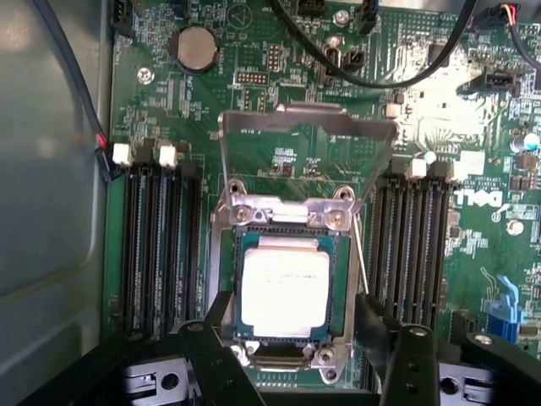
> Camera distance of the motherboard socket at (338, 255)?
approx. 0.17 m
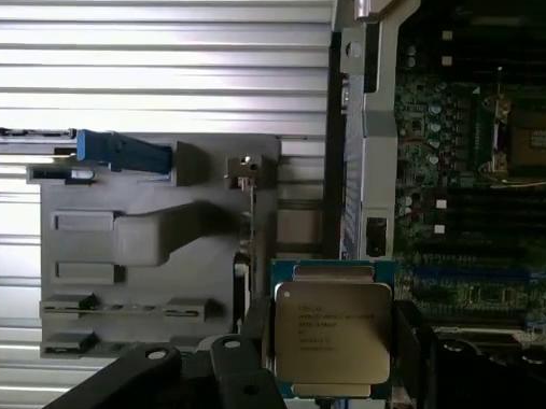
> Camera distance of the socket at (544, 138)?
approx. 0.34 m
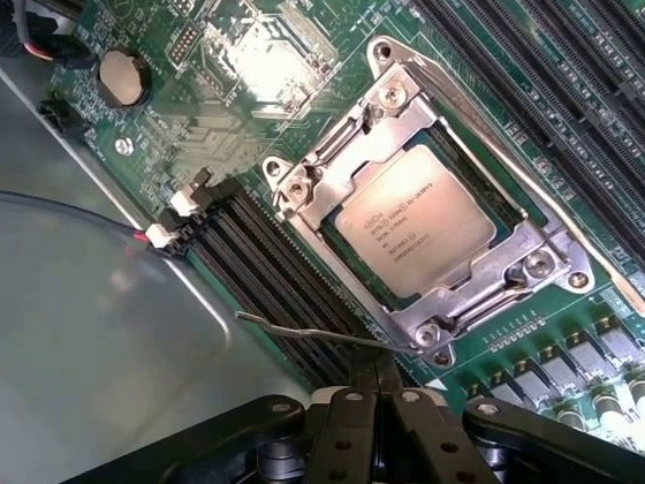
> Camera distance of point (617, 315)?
approx. 0.14 m
